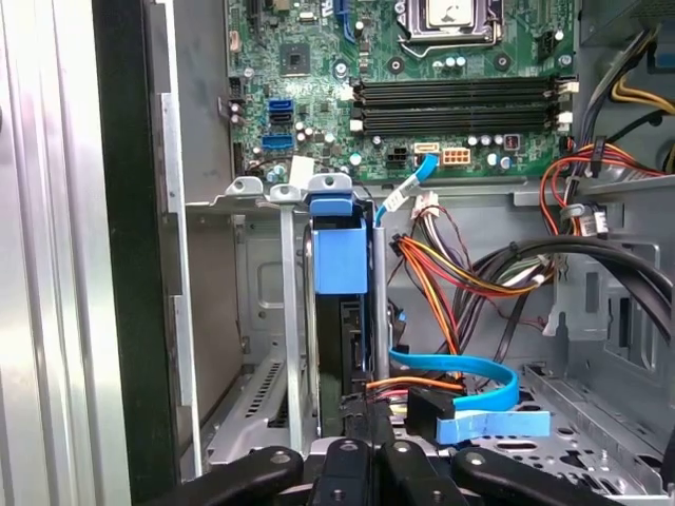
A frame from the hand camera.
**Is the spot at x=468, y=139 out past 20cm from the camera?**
yes

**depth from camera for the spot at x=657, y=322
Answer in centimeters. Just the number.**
19.7

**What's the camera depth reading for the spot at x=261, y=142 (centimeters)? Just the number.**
30.4

